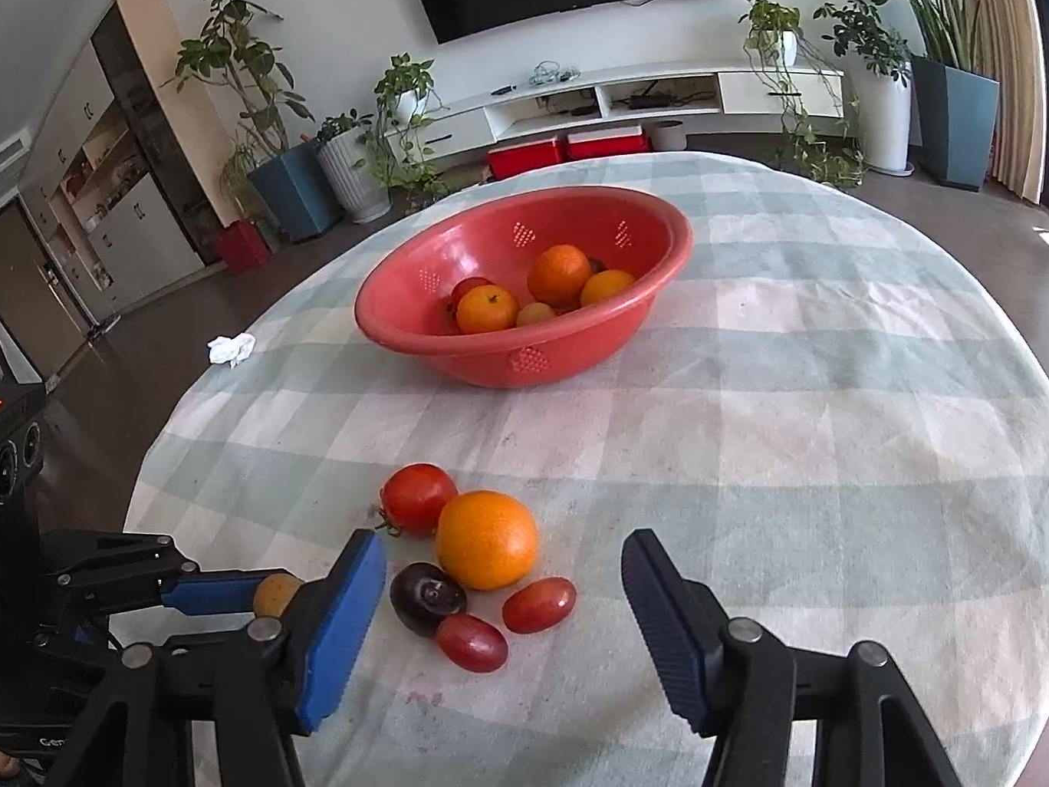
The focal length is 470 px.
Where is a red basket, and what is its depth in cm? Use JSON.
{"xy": [636, 232], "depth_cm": 27.7}
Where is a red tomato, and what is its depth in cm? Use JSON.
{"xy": [415, 492], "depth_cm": 19.5}
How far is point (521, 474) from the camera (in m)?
0.217
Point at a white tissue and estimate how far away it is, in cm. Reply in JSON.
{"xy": [223, 350], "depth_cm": 38.7}
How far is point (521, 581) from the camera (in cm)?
17.9
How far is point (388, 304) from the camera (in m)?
0.275
